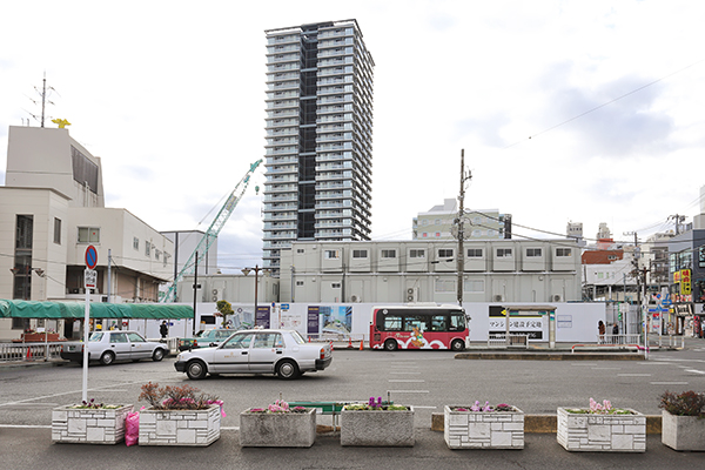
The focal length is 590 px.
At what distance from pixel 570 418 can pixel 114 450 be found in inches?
256

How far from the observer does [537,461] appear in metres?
7.84

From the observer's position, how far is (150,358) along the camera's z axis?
95.9 ft

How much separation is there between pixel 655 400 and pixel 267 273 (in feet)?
186

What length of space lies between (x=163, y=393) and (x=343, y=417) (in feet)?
8.97

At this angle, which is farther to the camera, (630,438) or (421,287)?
(421,287)

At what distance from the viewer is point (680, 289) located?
72875 mm

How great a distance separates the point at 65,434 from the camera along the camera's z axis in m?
8.80

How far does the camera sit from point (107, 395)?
49.0ft

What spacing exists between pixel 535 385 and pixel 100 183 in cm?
6795

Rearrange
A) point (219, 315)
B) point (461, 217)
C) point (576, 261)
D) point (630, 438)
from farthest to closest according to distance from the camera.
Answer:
1. point (576, 261)
2. point (219, 315)
3. point (461, 217)
4. point (630, 438)

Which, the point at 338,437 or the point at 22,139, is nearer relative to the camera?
the point at 338,437

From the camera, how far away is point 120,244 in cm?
5516

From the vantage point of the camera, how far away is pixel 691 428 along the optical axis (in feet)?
27.2

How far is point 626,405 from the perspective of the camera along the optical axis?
42.1 feet

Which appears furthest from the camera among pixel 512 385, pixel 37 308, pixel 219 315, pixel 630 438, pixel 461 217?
pixel 219 315

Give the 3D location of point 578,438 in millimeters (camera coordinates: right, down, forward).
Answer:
(3172, 2859, 8250)

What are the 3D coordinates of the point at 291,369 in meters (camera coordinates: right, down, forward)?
(-1.89, 4.19, 18.33)

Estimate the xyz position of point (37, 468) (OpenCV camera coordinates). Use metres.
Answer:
(-4.07, 3.01, 7.58)

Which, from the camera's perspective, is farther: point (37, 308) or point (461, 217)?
point (461, 217)

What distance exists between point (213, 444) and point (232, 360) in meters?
9.89

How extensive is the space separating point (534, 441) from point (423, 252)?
5457cm

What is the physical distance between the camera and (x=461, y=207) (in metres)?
39.1
